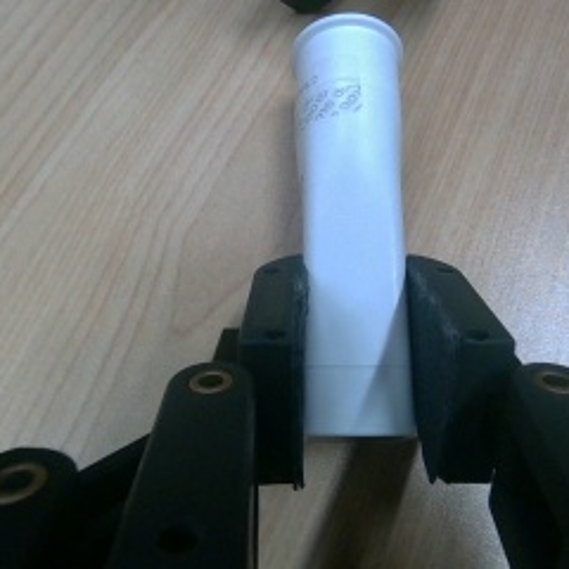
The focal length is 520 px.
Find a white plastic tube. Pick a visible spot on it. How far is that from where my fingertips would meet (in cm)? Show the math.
Where the fingertips would meet: at (349, 319), depth ≈ 11.4 cm
White plastic tube: at (349, 53), depth ≈ 9.8 cm
Forward = object depth - fingertip depth = 9.8 - 11.4 = -1.6 cm
Right of the fingertips ≈ -0.1 cm
Down from the fingertips ≈ -5.2 cm
Distance = √(forward² + right² + down²) = √((-1.6)² + (-0.1)² + (-5.2)²) = 5.4 cm
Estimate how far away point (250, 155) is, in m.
0.131
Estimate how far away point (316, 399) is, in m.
0.087
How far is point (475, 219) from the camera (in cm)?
12.2
